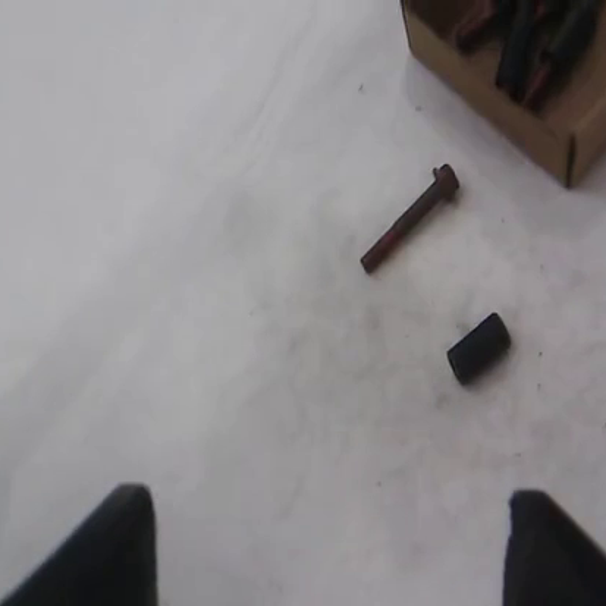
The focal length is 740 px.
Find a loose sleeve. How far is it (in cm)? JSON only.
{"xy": [477, 348], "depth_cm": 35.4}
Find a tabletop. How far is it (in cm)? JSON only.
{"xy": [88, 220], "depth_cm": 46.0}
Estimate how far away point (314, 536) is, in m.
0.360
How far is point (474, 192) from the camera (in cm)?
38.6
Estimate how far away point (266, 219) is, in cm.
41.6
